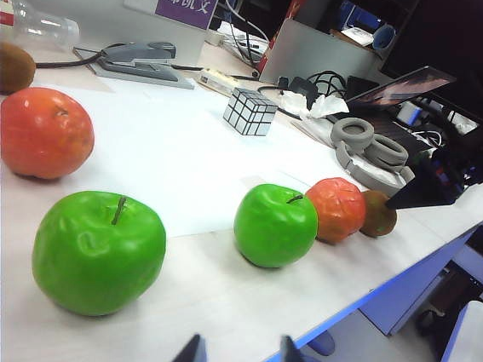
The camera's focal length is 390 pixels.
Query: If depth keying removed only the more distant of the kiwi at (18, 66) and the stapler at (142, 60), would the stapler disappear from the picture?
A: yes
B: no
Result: A
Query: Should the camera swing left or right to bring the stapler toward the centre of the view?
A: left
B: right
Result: A
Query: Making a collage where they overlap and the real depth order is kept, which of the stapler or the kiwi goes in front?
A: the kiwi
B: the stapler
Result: A
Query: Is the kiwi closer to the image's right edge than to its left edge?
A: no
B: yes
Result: A
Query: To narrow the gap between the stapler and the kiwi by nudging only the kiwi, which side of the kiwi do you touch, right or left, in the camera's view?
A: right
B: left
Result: B
